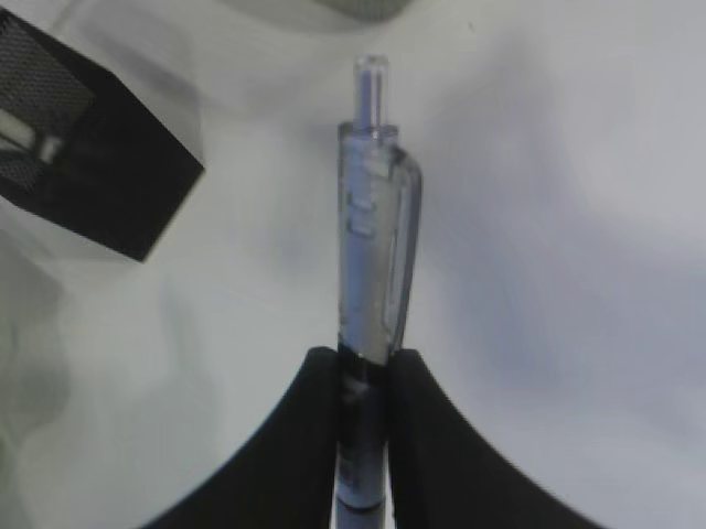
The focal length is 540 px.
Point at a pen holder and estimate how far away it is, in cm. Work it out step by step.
Position in the image: (94, 165)
Opposite edges: (29, 210), (111, 73)
Apparent size = √((111 − 29)² + (210 − 73)²) = 160 px
True size ≈ 7.2 cm
Depth = focal length × true size / apparent size = 540 × 7.2 / 160 = 24.3 cm
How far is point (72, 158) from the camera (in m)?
0.24
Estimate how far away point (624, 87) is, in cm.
34.0
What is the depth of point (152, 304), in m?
0.33
